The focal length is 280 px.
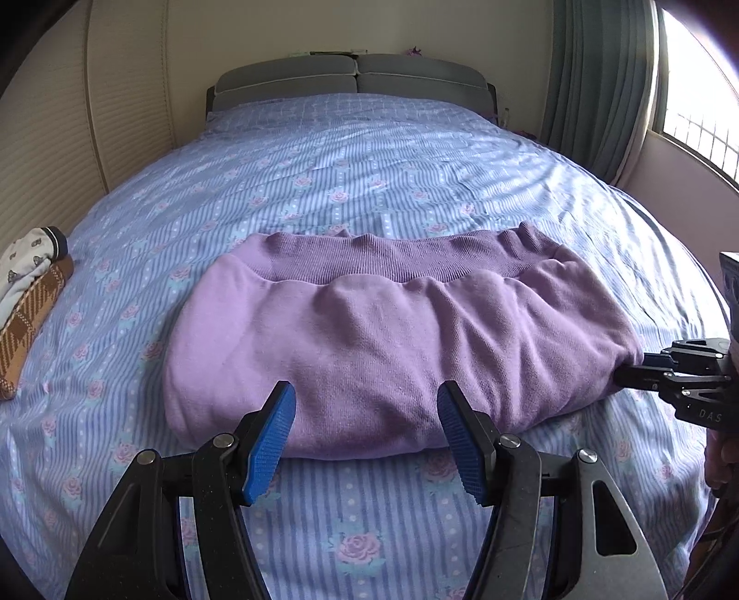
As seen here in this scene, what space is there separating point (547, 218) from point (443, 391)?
35.9 cm

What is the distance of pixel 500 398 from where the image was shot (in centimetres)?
13.1

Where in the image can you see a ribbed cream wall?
(42,152)

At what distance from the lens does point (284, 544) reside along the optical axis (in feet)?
0.35

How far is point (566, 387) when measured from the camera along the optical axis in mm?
135

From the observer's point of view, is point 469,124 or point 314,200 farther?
point 469,124

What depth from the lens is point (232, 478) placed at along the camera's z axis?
0.06 metres

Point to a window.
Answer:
(698, 92)

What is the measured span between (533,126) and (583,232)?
2244mm

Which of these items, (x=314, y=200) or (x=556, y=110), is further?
(x=556, y=110)

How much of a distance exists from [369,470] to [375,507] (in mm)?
22

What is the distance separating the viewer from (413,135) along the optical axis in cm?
62.0

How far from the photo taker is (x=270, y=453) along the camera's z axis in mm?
81

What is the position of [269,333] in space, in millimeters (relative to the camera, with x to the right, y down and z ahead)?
(-61, 12, 174)

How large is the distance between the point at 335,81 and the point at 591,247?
1660 mm

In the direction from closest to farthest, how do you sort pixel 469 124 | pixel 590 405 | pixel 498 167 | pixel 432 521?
pixel 432 521 → pixel 590 405 → pixel 498 167 → pixel 469 124

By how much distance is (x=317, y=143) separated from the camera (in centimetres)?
53.1

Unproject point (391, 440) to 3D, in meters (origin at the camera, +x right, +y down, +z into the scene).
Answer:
(0.012, 0.060, 0.126)

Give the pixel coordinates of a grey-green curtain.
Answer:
(596, 83)

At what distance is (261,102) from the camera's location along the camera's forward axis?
1159mm
